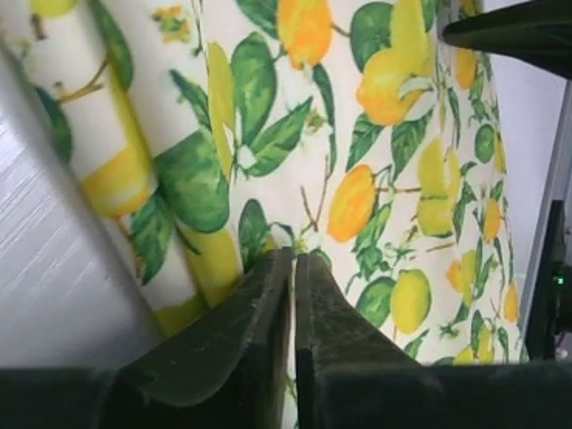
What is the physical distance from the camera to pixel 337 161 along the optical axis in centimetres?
16.2

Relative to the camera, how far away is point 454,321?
23.7 cm

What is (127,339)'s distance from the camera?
4.51 inches

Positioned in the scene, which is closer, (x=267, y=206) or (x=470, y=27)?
(x=267, y=206)

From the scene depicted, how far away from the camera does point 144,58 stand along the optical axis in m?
0.10

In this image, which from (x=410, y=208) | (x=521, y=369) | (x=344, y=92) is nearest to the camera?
(x=521, y=369)

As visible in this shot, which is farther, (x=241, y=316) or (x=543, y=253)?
(x=543, y=253)

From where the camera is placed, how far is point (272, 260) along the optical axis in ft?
0.44

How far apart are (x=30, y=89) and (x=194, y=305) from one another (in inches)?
2.05

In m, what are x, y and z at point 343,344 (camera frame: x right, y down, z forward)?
(0.008, 0.019, 0.087)

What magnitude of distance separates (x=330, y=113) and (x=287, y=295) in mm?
56

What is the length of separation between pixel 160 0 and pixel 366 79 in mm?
83

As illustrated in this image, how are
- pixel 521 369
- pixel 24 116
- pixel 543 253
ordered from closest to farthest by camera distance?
pixel 521 369
pixel 24 116
pixel 543 253

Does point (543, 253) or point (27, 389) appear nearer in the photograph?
point (27, 389)

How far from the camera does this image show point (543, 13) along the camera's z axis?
202mm

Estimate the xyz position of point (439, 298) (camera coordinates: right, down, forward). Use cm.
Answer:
(5.7, 3.1, 22.5)

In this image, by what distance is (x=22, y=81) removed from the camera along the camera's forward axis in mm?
92

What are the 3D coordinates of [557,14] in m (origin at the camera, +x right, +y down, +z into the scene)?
(0.092, -0.068, 0.199)

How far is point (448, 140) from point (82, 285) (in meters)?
0.16

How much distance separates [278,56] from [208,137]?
0.04 m

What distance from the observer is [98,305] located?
0.11 m

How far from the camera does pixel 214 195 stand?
11.3 centimetres

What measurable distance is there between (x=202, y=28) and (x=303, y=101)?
3.9 cm
